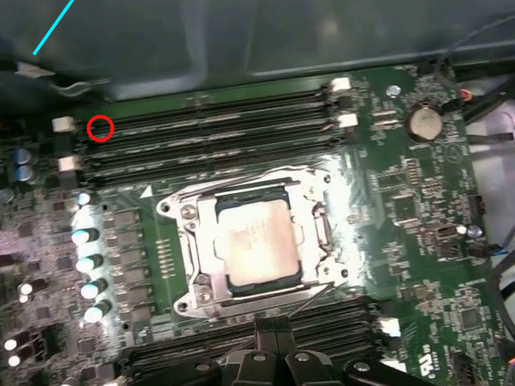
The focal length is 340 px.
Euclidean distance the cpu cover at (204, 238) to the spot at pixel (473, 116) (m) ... 0.19
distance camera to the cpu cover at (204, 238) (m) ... 0.19
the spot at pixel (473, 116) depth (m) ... 0.23
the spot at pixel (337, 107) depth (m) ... 0.19
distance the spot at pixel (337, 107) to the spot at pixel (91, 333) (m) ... 0.18
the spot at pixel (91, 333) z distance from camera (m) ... 0.18
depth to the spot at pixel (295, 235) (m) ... 0.19
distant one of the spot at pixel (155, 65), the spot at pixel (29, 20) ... spot at pixel (155, 65)
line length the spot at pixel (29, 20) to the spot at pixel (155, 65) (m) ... 0.06
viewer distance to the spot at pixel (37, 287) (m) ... 0.17
